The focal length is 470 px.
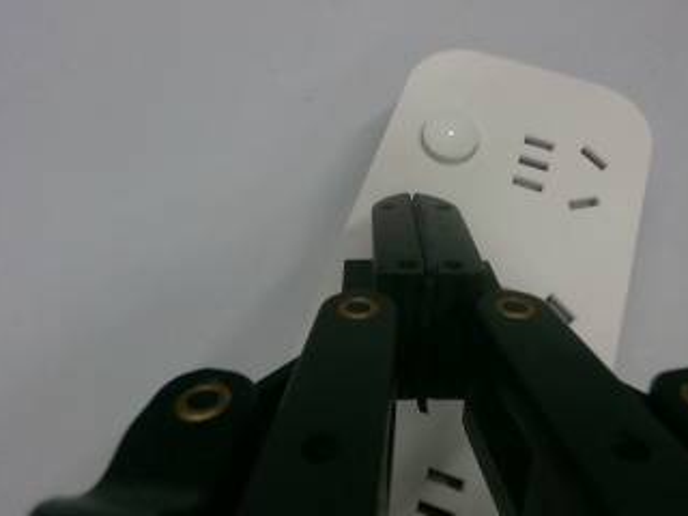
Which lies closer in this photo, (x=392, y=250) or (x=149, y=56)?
(x=392, y=250)

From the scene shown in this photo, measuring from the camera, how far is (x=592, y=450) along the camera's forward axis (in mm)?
47

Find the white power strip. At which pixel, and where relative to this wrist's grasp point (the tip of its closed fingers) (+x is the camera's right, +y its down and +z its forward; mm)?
[568, 216], offset (43, -6, 5)

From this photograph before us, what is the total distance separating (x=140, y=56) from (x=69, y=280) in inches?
3.47

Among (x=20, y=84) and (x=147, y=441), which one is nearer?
(x=147, y=441)

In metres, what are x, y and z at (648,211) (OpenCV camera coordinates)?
(0.097, -0.015, 0.142)

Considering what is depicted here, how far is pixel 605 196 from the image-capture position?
0.113 meters

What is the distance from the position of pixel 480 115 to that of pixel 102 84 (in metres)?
0.137

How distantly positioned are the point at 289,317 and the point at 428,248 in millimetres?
65

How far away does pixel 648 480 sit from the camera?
4.3cm

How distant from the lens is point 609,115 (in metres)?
0.121

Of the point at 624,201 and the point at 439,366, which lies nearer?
the point at 439,366

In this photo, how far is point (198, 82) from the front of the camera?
0.173 m

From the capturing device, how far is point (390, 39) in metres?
0.174

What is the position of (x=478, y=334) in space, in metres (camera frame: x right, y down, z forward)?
(0.021, 0.012, 0.071)

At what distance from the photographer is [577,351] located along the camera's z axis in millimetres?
62

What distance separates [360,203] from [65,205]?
0.103 m

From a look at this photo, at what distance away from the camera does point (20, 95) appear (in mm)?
176
